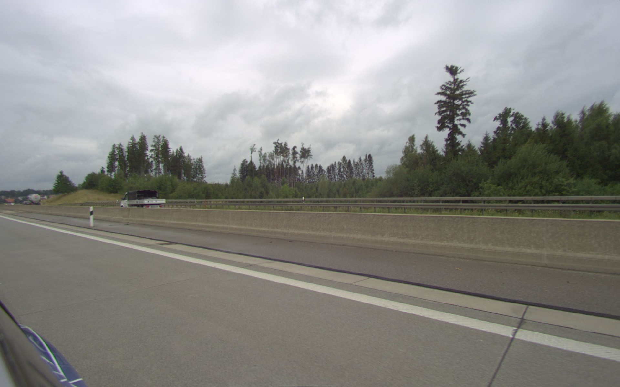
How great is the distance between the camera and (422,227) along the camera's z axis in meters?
7.68

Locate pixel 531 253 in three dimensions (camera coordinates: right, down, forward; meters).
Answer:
(4.32, 1.13, 6.16)

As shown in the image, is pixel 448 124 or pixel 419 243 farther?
pixel 448 124

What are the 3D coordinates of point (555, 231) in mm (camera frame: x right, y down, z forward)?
(4656, 711, 6002)

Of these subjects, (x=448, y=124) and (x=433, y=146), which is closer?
(x=433, y=146)

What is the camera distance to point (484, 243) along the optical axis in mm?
6743

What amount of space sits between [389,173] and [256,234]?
140 ft

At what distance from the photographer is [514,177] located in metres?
38.4

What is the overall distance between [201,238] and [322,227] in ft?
22.0

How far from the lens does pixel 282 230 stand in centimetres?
1064

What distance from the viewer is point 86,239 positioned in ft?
40.1

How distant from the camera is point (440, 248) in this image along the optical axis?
731cm

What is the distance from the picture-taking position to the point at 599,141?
124ft

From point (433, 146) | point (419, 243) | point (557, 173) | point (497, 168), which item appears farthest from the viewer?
point (433, 146)

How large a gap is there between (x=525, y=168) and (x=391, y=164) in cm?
1875

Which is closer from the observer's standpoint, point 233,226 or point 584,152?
point 233,226

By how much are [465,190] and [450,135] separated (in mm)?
19264

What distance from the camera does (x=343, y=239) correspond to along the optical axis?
29.4 feet

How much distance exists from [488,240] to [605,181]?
137ft

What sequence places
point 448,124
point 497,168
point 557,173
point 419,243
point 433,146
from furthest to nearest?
1. point 448,124
2. point 433,146
3. point 497,168
4. point 557,173
5. point 419,243

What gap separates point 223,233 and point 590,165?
47.0 meters

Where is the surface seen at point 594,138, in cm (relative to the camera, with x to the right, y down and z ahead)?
(3619, -661, 4034)

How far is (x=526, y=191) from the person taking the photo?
35.1 m
